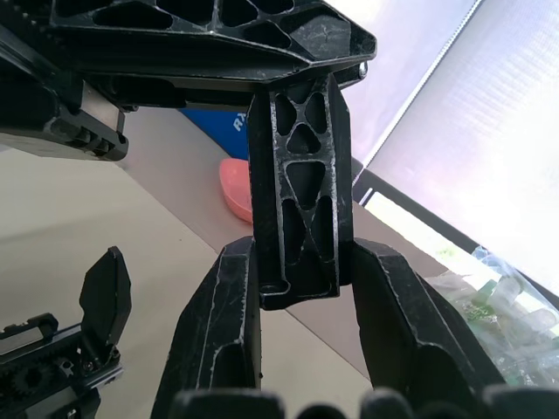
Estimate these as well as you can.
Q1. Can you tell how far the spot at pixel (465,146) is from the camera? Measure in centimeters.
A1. 79.1 centimeters

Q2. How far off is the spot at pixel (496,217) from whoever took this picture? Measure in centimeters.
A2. 79.1 centimeters

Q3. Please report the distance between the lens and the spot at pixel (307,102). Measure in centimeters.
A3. 9.1 centimeters

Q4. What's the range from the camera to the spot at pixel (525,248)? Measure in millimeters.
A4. 782 millimeters

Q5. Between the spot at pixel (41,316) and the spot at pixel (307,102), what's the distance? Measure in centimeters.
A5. 18.3 centimeters

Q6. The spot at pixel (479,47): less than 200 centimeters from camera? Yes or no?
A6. Yes

